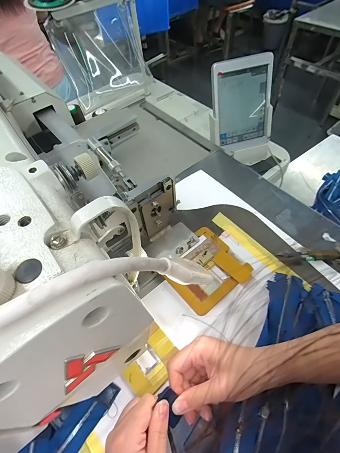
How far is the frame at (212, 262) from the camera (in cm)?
38.7
